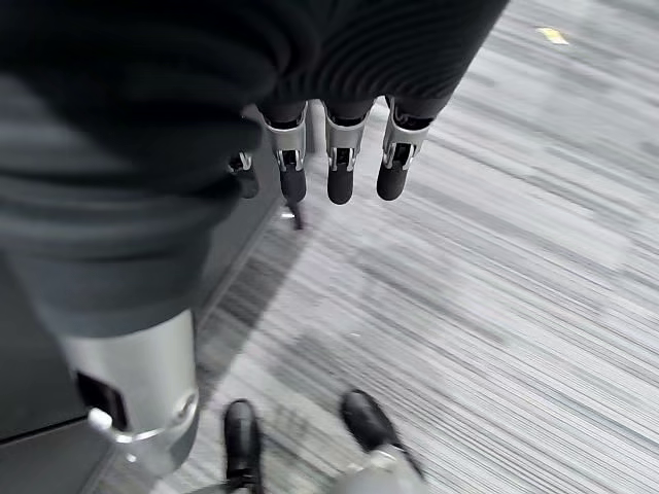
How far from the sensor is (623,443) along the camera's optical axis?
0.521 metres

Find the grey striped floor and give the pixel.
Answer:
(515,310)

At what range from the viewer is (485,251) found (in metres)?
0.629

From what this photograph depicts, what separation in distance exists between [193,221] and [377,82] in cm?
5.9

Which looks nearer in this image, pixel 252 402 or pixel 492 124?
pixel 252 402

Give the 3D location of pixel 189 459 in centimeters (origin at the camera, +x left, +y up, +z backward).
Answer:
(21.1, -34.9, -56.9)

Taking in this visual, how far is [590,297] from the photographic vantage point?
0.587 metres

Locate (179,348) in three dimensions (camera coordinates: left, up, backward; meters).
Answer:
(0.029, -0.019, -0.072)

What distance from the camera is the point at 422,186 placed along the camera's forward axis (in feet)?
2.229

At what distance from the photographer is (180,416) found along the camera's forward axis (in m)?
0.083

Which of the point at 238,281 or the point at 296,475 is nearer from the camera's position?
the point at 296,475

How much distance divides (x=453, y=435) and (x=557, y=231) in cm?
43.3

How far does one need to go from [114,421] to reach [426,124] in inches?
5.52

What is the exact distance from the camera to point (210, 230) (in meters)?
0.065

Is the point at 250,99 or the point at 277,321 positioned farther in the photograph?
the point at 277,321

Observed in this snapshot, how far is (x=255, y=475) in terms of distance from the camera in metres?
0.505

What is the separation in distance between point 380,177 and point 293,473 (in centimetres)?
55.6

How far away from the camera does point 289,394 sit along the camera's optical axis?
585 millimetres
